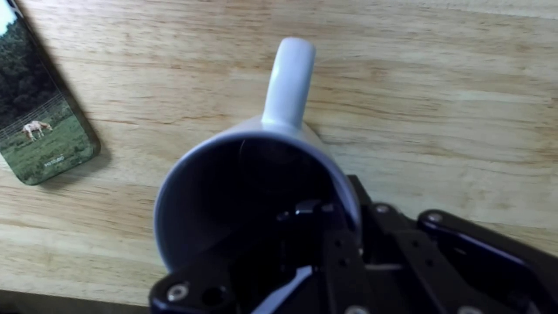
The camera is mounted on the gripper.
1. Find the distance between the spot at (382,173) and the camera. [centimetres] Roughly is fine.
It's roughly 25 cm from the lens.
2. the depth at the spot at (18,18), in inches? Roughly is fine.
9 in, roughly.
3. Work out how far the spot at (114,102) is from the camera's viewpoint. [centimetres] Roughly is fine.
The camera is 25 cm from the spot at (114,102).
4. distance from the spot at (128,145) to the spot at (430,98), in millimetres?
Close to 235 mm.
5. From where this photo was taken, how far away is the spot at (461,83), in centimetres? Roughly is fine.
The camera is 23 cm from the spot at (461,83).
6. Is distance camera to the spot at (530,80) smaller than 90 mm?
no
